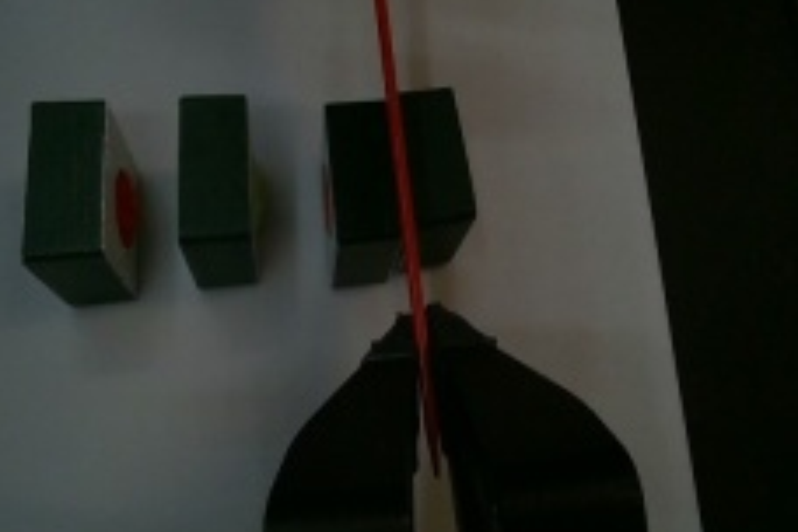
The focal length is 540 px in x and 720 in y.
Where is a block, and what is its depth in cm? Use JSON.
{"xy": [82, 208], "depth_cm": 13.9}
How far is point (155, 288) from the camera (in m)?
0.17
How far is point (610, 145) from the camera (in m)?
0.21
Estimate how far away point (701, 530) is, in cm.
18.2
